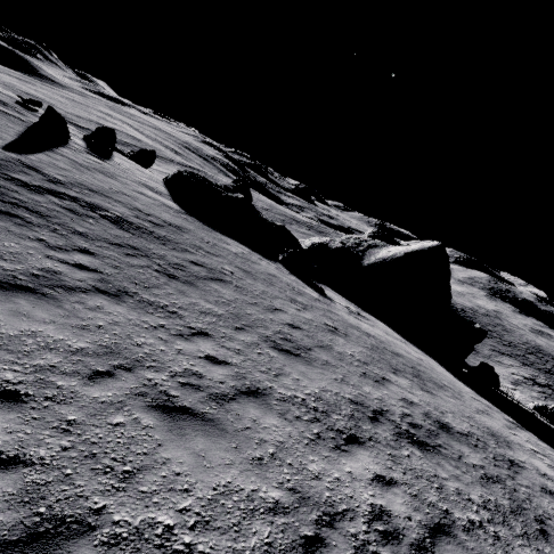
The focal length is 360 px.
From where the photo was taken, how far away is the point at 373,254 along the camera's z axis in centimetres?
2596

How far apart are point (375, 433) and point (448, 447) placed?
243 centimetres

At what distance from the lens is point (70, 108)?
86538mm

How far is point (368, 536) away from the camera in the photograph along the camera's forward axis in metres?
4.92

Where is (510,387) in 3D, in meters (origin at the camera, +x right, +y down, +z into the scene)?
(27.20, 12.85, 39.08)

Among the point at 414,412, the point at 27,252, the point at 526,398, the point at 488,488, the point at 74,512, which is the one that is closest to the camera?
the point at 74,512

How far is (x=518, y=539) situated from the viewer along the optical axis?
6.15 meters

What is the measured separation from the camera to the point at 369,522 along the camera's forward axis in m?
5.17

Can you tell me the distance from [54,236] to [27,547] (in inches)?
331

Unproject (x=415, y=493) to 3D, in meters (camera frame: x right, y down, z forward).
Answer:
(2.61, 4.07, 6.28)

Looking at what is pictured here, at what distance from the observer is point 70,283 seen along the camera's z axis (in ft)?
27.5

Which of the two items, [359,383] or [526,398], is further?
[526,398]

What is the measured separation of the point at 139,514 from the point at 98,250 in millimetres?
8065

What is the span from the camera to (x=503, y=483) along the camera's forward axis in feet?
25.9

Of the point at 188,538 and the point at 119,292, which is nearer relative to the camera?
the point at 188,538

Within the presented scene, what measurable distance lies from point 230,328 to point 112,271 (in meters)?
3.30

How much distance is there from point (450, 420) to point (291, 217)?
7095 centimetres

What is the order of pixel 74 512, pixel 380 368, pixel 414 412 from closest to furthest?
1. pixel 74 512
2. pixel 414 412
3. pixel 380 368

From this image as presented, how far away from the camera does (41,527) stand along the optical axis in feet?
11.9

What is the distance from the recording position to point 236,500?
15.4 feet

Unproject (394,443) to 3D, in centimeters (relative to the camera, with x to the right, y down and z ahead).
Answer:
(264, 374, 760)

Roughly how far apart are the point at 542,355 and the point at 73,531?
72.8m

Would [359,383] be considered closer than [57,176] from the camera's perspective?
Yes
